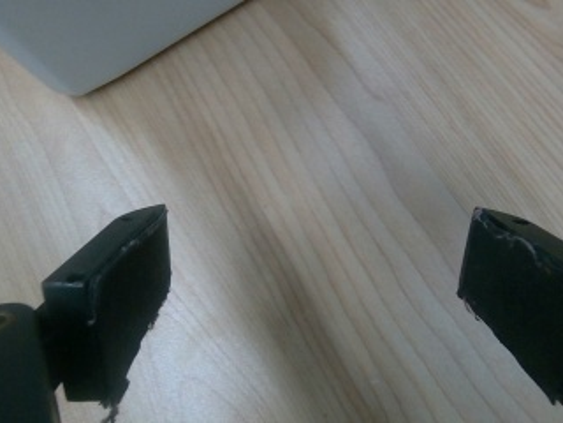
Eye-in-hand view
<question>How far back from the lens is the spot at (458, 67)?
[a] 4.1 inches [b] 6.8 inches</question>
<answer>[b]</answer>
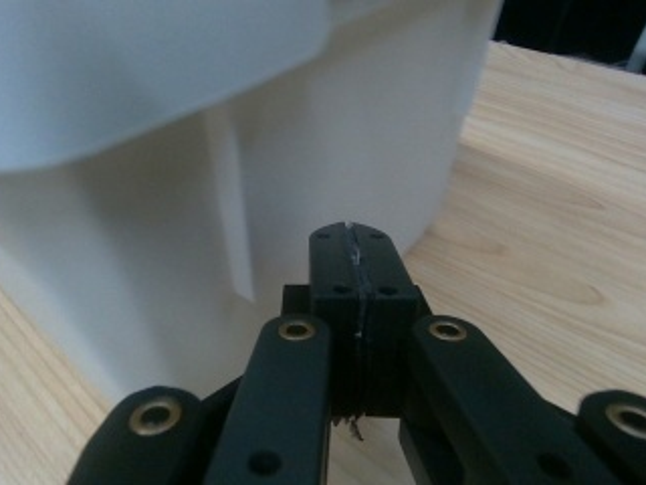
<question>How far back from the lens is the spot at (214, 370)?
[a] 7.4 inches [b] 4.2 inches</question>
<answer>[b]</answer>
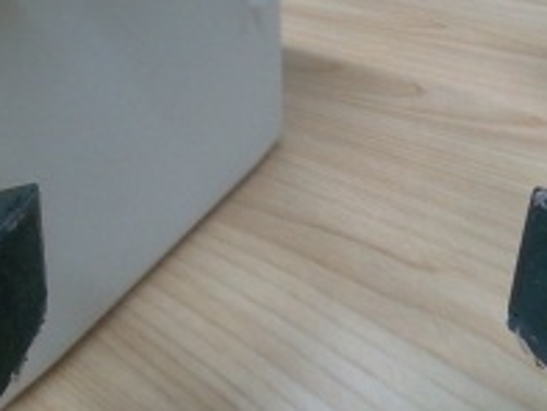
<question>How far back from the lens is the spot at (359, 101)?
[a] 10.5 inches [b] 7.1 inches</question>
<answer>[a]</answer>
